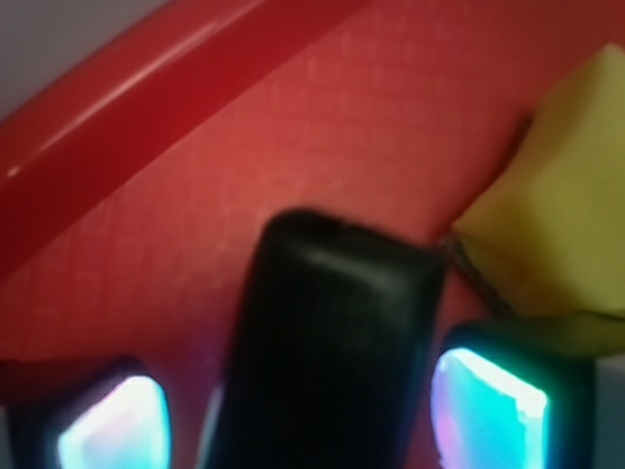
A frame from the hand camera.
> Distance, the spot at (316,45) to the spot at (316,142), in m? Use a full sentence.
The spot at (316,45) and the spot at (316,142) are 0.026 m apart.
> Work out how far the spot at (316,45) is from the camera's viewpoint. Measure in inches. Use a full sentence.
The spot at (316,45) lies at roughly 3.8 in from the camera.
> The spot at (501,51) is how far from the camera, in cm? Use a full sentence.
The spot at (501,51) sits 10.3 cm from the camera.
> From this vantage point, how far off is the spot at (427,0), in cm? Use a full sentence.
From where the picture was taken, the spot at (427,0) is about 10.2 cm away.
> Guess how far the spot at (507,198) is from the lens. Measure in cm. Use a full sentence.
The camera is separated from the spot at (507,198) by 6.9 cm.
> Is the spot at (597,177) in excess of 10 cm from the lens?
No.
